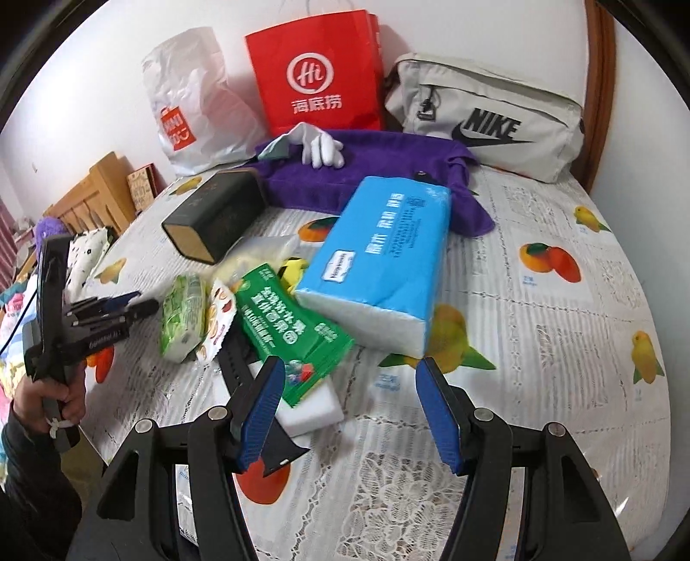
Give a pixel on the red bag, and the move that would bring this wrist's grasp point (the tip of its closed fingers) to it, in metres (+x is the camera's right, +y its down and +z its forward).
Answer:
(319, 74), offset (-0.056, -0.425, 0.220)

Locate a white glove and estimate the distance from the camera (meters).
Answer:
(317, 145), 0.368 meters

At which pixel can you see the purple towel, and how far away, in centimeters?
(380,164), 38.0 centimeters

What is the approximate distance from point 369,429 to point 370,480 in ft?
0.119

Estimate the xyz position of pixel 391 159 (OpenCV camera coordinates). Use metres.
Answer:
(0.067, -0.216, 0.388)

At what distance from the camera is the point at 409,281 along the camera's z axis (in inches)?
6.42

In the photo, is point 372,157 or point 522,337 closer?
point 522,337

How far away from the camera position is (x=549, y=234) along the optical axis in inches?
10.12

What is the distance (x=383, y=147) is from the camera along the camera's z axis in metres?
0.408

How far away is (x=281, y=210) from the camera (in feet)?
1.088

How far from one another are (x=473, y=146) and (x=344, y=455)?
0.447 m

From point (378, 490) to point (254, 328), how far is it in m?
0.139

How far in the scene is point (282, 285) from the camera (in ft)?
0.671

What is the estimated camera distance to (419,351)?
0.179 meters

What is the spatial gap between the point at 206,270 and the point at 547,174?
1.772 feet

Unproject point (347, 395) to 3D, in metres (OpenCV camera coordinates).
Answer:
(-0.002, 0.071, 0.178)

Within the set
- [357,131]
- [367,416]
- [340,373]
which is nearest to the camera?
[367,416]

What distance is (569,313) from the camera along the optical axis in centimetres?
19.1

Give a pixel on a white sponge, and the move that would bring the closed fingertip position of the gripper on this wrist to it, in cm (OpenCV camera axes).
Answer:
(311, 410), offset (-2.4, 3.1, 1.4)

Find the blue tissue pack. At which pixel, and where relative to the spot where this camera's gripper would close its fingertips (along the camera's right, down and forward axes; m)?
(380, 263), offset (0.018, -0.056, 0.043)

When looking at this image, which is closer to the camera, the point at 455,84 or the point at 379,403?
the point at 379,403

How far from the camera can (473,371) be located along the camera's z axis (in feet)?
0.578
